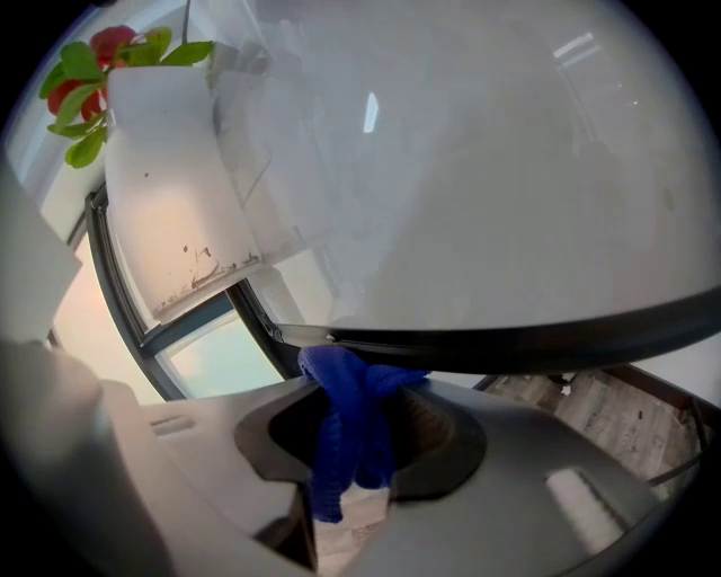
Checking the point at (421, 406) against the point at (206, 345), the one with less depth is the point at (421, 406).
From where the picture was taken, the point at (382, 380) is about 8.9 centimeters away.
From the viewpoint of this photo, the point at (414, 418) is 7.4 centimeters away.
Between the point at (415, 390) and the point at (451, 422), the one that lies farther from the camera is the point at (415, 390).
Measured from the camera, the point at (400, 370) is 8.6 centimeters away.
